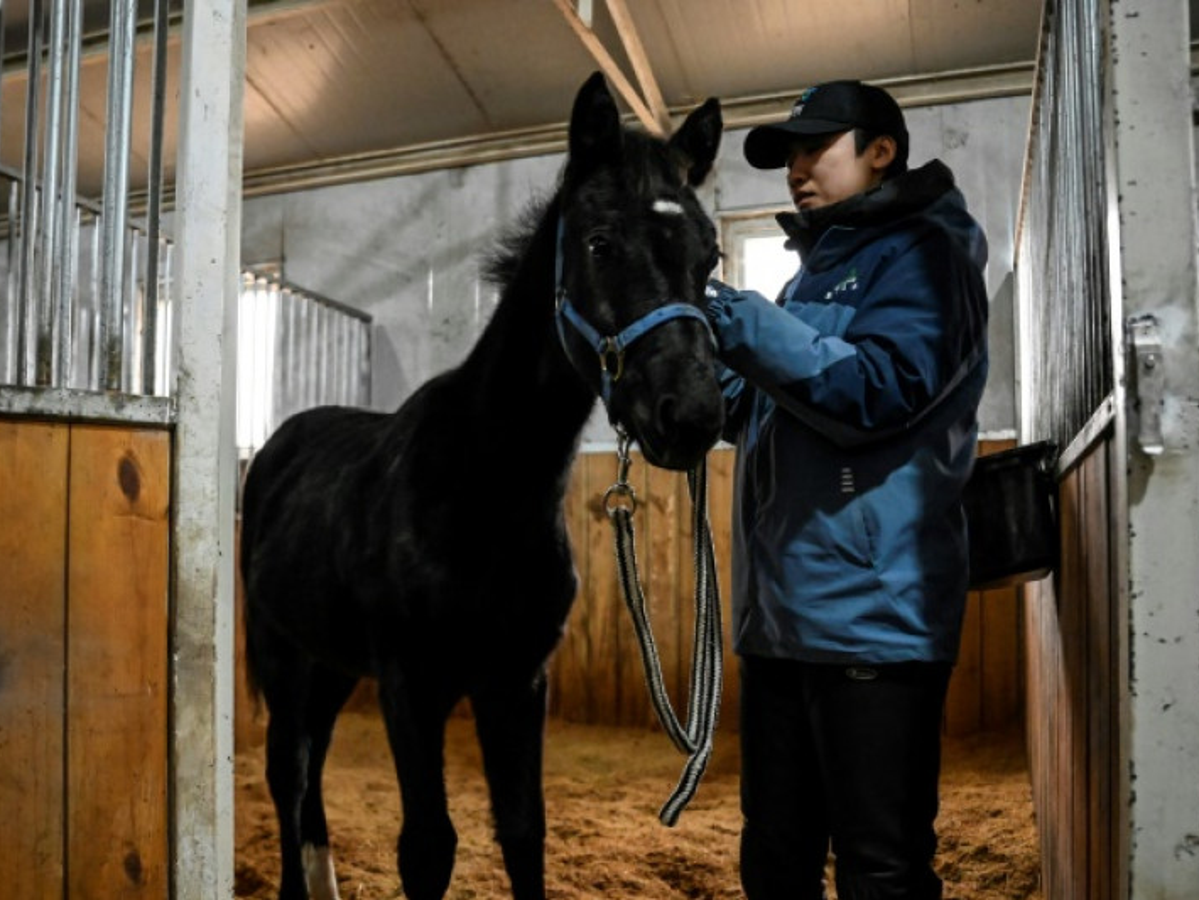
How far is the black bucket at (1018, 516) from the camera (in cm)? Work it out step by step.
Edge pixels: (1012, 447), (1011, 584)
Actual size ≈ 22.5 cm
Apparent size = √((1012 − 1011)² + (584 − 447)²) = 137 px
Focal length ≈ 920 px
Depth = focal length × actual size ÷ apparent size = 920 × 22.5 ÷ 137 = 151.1 cm
